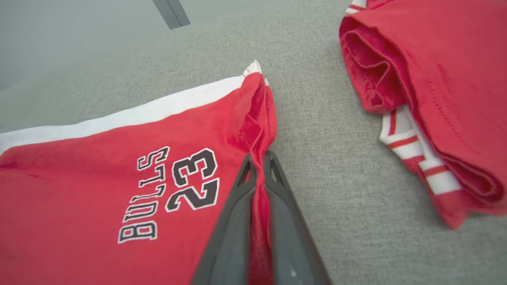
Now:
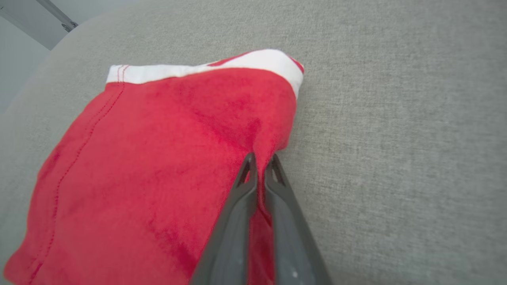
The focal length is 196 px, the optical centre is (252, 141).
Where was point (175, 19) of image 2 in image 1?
[65, 82]
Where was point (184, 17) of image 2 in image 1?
[72, 79]
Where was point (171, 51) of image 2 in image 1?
[56, 108]
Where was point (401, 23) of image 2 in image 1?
[202, 64]
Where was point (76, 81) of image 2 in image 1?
out of view
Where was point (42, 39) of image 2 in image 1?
out of view
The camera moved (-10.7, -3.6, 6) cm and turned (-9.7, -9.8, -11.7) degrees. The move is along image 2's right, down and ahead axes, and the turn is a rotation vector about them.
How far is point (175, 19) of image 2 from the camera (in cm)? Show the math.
Match in image 1: (65, 82)
Lens distortion: too large to triangulate
Depth by eye ≈ 24.3 cm
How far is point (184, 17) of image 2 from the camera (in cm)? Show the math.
Match in image 1: (72, 79)
Lens distortion: too large to triangulate
Depth by eye ≈ 23.9 cm
